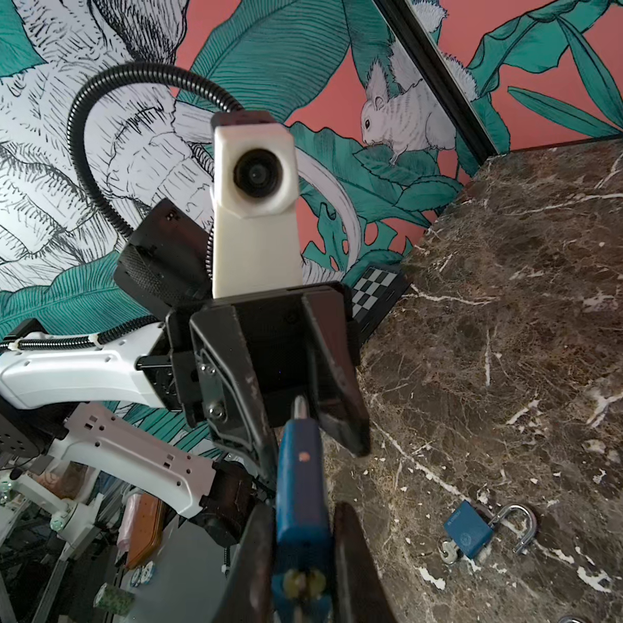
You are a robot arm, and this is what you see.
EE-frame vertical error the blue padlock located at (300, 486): up by 2.0 centimetres
